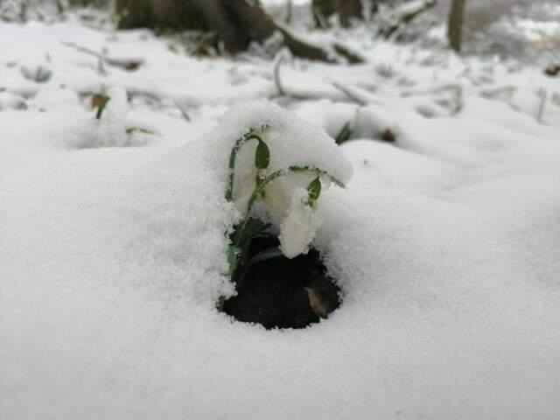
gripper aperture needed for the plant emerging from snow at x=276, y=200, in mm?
40 millimeters.

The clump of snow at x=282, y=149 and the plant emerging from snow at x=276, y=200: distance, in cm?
1.8 centimeters.

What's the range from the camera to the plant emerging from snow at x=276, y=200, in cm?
23.7 centimeters.

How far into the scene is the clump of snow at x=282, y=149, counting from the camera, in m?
0.238 meters.

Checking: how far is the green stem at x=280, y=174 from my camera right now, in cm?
22.7 centimeters.

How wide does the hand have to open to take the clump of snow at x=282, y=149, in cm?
5.2 centimeters.

